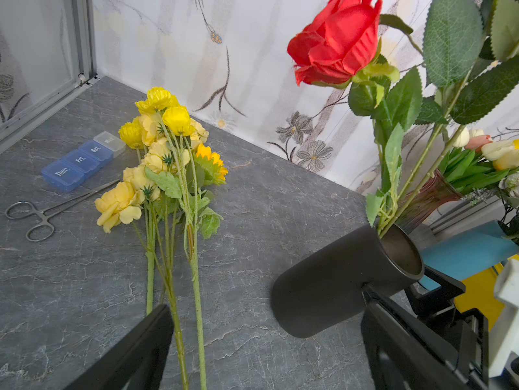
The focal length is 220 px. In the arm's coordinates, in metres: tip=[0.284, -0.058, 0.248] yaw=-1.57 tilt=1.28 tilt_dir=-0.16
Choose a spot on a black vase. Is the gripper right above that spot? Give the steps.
Black vase: pixel (316, 298)
Spot straight below the gripper: (165, 378)
Error right in the image ≈ 0.142 m
Error up in the image ≈ 0.072 m
Image right, in the arm's axes = (cos(yaw), sin(yaw)) = (cos(-1.57), sin(-1.57)) = (0.001, -1.000)
Image up, in the arm's axes = (-sin(yaw), cos(yaw)) = (1.000, 0.001)
Move = error right · image right + error up · image up = 0.142 · (0.001, -1.000) + 0.072 · (1.000, 0.001) = (0.072, -0.142) m
Goal = tip + move = (0.284, -0.058) + (0.072, -0.142) = (0.356, -0.200) m
Distance to move = √(0.072² + (-0.142)²) = 0.159 m
Lined up (within 0.02 m)? 0.159 ≥ 0.02, so no
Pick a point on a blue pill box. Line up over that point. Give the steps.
Blue pill box: pixel (61, 174)
Spot straight below the gripper: (165, 378)
Error right in the image ≈ -0.202 m
Error up in the image ≈ 0.195 m
Image right, in the arm's axes = (cos(yaw), sin(yaw)) = (cos(-1.57), sin(-1.57)) = (0.001, -1.000)
Image up, in the arm's axes = (-sin(yaw), cos(yaw)) = (1.000, 0.001)
Move = error right · image right + error up · image up = -0.202 · (0.001, -1.000) + 0.195 · (1.000, 0.001) = (0.195, 0.202) m
Goal = tip + move = (0.284, -0.058) + (0.195, 0.202) = (0.479, 0.144) m
Distance to move = √(0.195² + 0.202²) = 0.281 m
Lined up before the move (within 0.02 m)? 0.281 ≥ 0.02, so no
